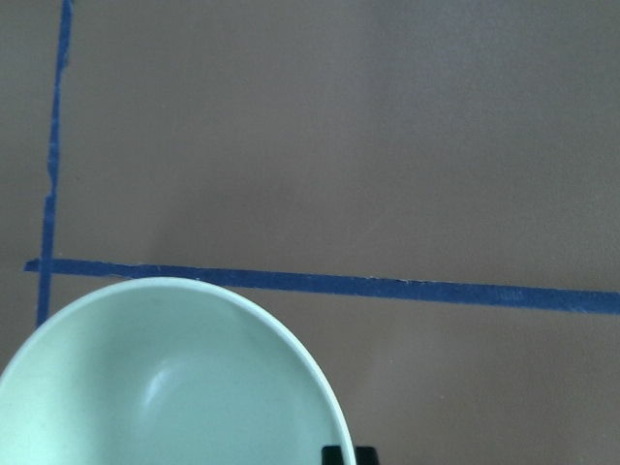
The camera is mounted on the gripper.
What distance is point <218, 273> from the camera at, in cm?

About 25.8 cm from the camera.

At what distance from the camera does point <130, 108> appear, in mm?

The depth is 282 mm.

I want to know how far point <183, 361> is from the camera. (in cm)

Approximately 19.8 cm.

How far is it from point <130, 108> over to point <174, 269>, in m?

roughly 0.106 m

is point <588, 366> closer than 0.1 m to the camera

No.

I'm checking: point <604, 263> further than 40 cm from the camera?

No.

